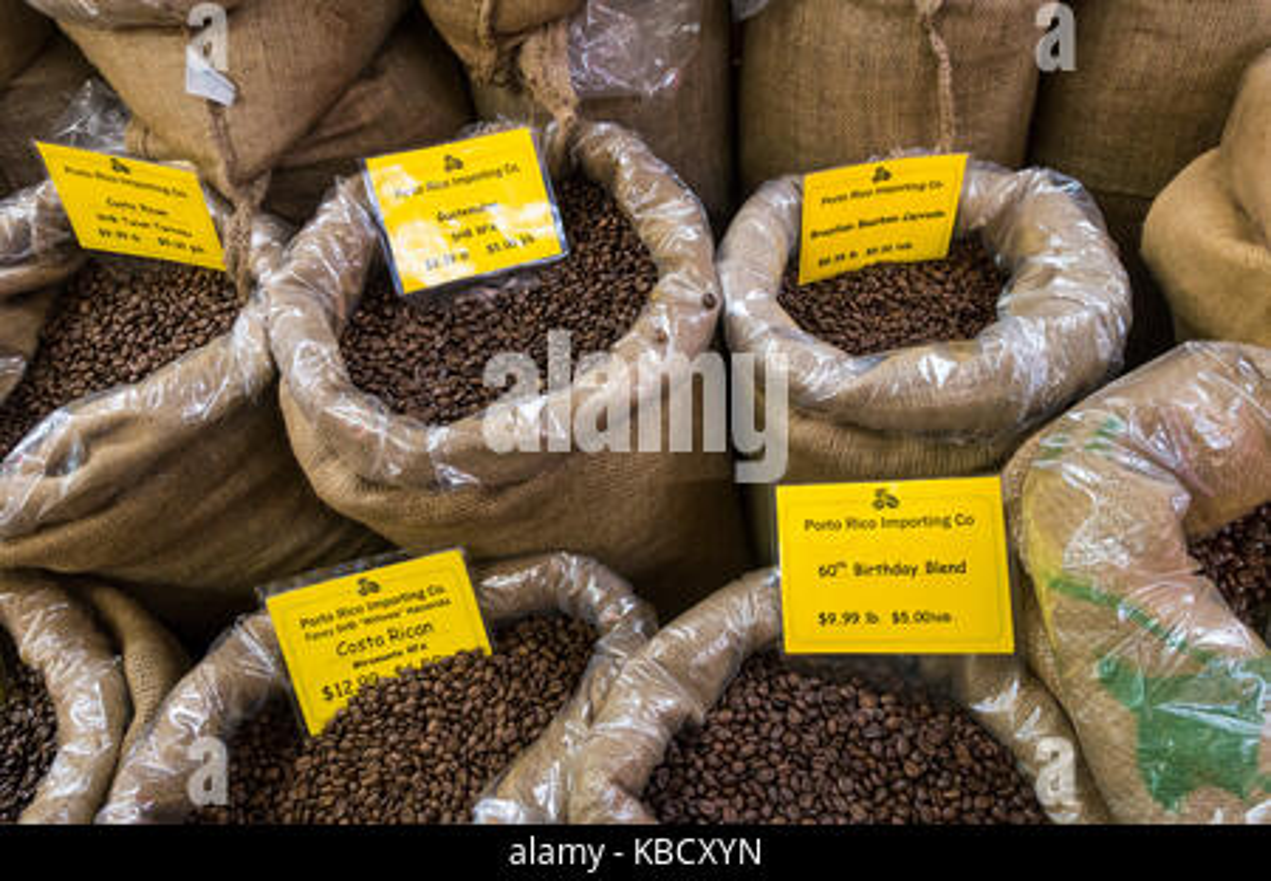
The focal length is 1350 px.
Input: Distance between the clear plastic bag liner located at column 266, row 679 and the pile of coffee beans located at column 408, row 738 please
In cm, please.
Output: ~12.7 cm
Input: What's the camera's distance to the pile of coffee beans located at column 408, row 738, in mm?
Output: ~992 mm
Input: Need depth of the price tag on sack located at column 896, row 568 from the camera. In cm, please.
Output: ~93.0 cm
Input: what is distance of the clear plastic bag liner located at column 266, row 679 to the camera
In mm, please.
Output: ~1032 mm
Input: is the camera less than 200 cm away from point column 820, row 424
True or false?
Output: True
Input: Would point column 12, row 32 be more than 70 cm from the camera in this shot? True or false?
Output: True
